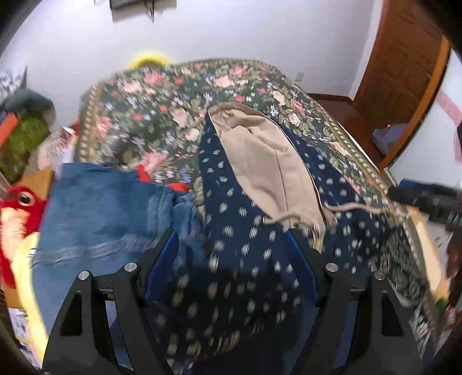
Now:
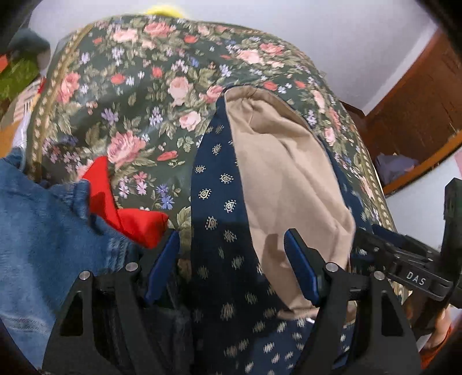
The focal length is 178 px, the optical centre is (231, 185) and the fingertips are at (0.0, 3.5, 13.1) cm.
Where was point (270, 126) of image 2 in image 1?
[241, 122]
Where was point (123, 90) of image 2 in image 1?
[144, 124]
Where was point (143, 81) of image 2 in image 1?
[155, 116]
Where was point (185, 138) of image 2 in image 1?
[191, 145]
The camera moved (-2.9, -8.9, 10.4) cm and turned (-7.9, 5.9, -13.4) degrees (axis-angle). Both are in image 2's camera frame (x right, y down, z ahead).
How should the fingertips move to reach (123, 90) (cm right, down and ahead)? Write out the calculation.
In image 1: (144, 124)
Lens distortion: too large to triangulate
Depth by eye: about 19.4 cm
Right of the camera: about -15.6 cm
Down from the camera: about -13.8 cm
From the fingertips = (right, down, depth) - fingertips = (-15.6, -13.8, 19.4) - (0.0, 3.5, 13.1) = (-15.6, -17.3, 6.3) cm
If I closed now, would that point be between the fingertips? no
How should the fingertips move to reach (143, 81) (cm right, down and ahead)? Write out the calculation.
In image 1: (155, 116)
Lens distortion: too large to triangulate
Depth by eye: about 20.7 cm
Right of the camera: about -13.1 cm
Down from the camera: about -15.5 cm
From the fingertips = (right, down, depth) - fingertips = (-13.1, -15.5, 20.7) - (0.0, 3.5, 13.1) = (-13.1, -19.0, 7.6) cm
If I closed now, would that point be between the fingertips? no
